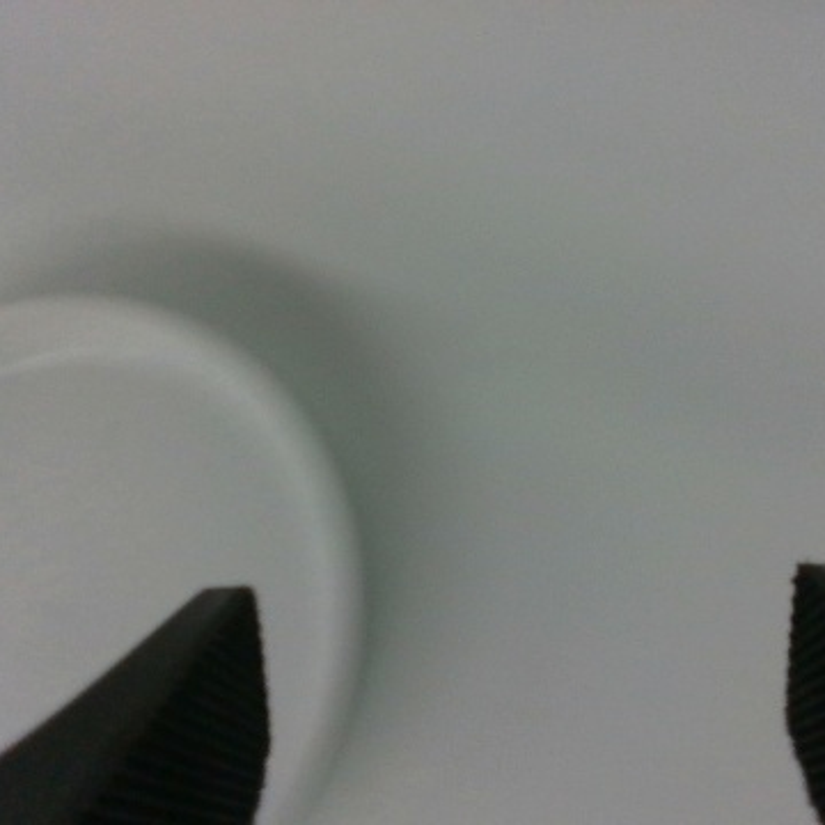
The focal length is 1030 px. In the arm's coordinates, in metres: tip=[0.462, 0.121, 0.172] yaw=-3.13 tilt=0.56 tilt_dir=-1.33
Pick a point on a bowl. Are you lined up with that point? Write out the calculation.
Bowl: at (40, 551)
Where the gripper would land: (607, 652)
Offset right in the picture ≈ -0.170 m
Offset up in the picture ≈ 0.030 m
Picture right, in the arm's axes = (cos(yaw), sin(yaw)) = (cos(-3.13), sin(-3.13)) = (-1.000, -0.012)
Picture up, in the arm's axes = (-sin(yaw), cos(yaw)) = (0.012, -1.000)
Move = offset right × picture right + offset up × picture up = -0.170 × (-1.000, -0.012) + 0.030 × (0.012, -1.000) = (0.170, -0.028) m
Goal = tip + move = (0.462, 0.121) + (0.170, -0.028) = (0.632, 0.093) m
Distance to move = √(0.170² + (-0.028)²) = 0.172 m
Lined up (within 0.02 m)? 0.172 ≥ 0.02, so no
